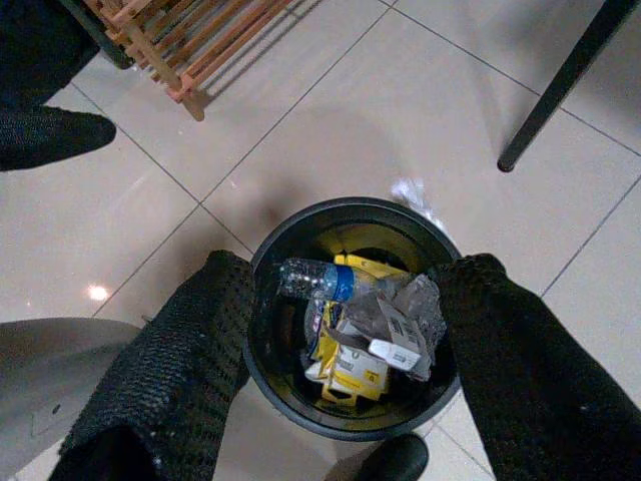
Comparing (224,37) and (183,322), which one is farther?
(224,37)

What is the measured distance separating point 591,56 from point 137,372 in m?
0.528

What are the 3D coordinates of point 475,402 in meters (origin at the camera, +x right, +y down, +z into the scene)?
(0.032, 0.034, 0.081)

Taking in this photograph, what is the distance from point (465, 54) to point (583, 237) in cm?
39.7

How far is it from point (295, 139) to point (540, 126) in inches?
16.22

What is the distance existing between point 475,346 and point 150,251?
0.753 meters

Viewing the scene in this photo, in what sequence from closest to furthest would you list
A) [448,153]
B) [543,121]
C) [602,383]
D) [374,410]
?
[602,383] → [374,410] → [543,121] → [448,153]

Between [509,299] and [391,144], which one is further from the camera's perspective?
[391,144]

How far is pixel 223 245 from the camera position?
73.5 cm

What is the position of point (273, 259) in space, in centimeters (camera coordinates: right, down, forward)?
(-5.4, 3.0, 49.1)

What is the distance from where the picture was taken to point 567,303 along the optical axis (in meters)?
0.625

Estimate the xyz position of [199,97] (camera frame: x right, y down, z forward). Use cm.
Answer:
(-24.4, -28.2, 82.9)

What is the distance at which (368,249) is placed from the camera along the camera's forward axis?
599mm

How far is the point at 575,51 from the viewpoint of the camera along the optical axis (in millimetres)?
436

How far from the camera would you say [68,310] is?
74.6cm

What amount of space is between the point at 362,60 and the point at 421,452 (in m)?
0.701

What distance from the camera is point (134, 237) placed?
0.764 m

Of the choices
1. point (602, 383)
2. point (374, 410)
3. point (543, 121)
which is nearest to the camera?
point (602, 383)

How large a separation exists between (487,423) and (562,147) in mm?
750

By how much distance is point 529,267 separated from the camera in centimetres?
64.6

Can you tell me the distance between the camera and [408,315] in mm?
510

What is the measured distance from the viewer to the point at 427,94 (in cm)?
75.1
